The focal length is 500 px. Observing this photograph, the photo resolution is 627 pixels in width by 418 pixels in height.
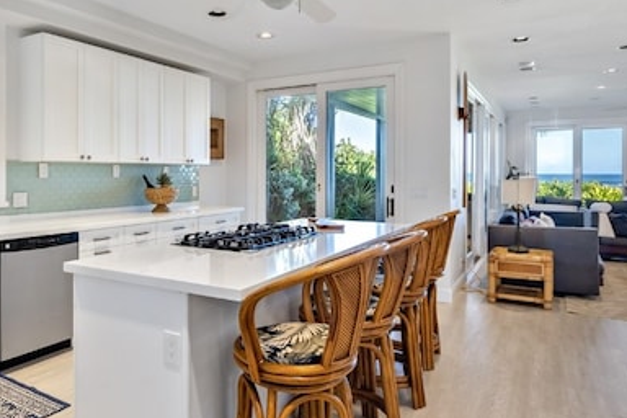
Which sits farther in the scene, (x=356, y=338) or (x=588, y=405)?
(x=588, y=405)

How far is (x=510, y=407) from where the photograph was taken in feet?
9.41

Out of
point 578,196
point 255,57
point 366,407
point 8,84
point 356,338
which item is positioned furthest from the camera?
point 578,196

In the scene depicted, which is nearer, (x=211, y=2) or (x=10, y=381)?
(x=10, y=381)

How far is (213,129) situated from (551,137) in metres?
8.22

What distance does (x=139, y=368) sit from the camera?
182 cm

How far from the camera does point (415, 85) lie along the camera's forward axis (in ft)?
16.2

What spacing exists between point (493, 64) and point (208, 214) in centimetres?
397

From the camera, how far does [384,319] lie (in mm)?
2164

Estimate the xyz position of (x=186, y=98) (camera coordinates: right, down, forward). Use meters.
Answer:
(-1.32, -1.14, 4.93)

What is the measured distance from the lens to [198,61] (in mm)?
5032

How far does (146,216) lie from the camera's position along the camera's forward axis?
4.18m

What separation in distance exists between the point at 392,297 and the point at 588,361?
2.17 meters

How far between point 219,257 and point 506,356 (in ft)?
7.86

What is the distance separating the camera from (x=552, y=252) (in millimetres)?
5215

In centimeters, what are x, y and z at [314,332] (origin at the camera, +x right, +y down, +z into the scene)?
(-1, 46, 193)

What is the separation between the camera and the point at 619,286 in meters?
5.98

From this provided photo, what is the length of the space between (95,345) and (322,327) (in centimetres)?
91

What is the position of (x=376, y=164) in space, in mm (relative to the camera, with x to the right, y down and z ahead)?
(632, -487, 5378)

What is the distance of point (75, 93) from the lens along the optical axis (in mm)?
3684

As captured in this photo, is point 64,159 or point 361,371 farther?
point 64,159

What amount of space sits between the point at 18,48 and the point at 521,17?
4145 millimetres

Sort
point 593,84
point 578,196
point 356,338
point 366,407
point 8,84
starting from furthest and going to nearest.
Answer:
point 578,196, point 593,84, point 8,84, point 366,407, point 356,338
